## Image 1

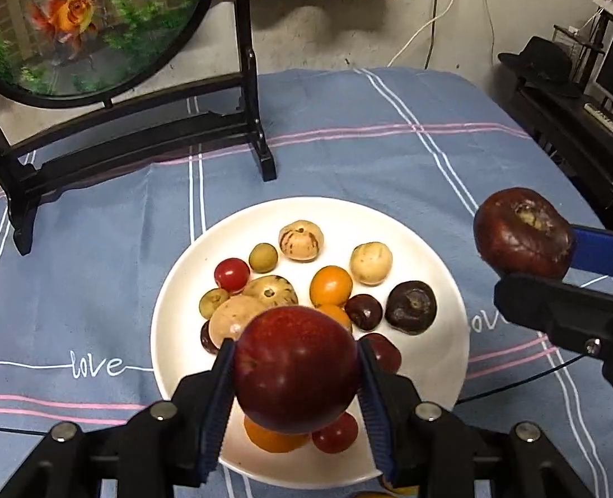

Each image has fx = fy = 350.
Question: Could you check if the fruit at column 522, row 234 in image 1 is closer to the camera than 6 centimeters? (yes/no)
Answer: no

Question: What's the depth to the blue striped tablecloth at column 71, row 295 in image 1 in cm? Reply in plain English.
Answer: Measured from the camera, the blue striped tablecloth at column 71, row 295 in image 1 is 29 centimeters away.

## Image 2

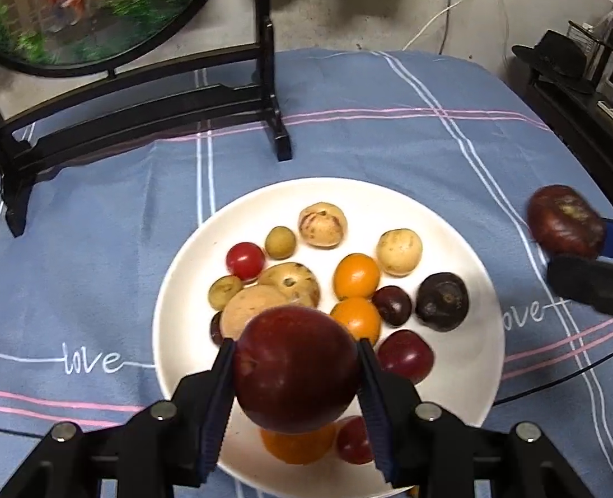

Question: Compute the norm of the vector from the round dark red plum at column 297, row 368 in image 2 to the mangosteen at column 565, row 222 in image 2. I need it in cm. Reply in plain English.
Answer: Measured in 3D, the distance from the round dark red plum at column 297, row 368 in image 2 to the mangosteen at column 565, row 222 in image 2 is 11 centimeters.

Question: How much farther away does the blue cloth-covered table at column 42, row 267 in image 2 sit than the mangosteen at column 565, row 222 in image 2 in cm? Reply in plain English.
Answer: Subtracting the depth of the mangosteen at column 565, row 222 in image 2 from that of the blue cloth-covered table at column 42, row 267 in image 2 gives 17 centimeters.

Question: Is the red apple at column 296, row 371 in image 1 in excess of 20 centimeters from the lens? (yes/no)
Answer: no

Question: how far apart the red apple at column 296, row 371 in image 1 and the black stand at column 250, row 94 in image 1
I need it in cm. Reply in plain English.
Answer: Measured in 3D, the distance from the red apple at column 296, row 371 in image 1 to the black stand at column 250, row 94 in image 1 is 37 centimeters.

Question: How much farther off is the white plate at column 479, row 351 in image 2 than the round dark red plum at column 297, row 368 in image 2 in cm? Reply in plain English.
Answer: Seen from the camera, the white plate at column 479, row 351 in image 2 lies further off than the round dark red plum at column 297, row 368 in image 2 by about 13 centimeters.

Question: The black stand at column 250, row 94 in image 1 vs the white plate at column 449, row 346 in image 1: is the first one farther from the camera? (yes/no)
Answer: yes

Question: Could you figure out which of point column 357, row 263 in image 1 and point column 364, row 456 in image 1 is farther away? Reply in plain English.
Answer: Comparing point column 357, row 263 in image 1 with point column 364, row 456 in image 1, the object at greater depth is point column 357, row 263 in image 1.

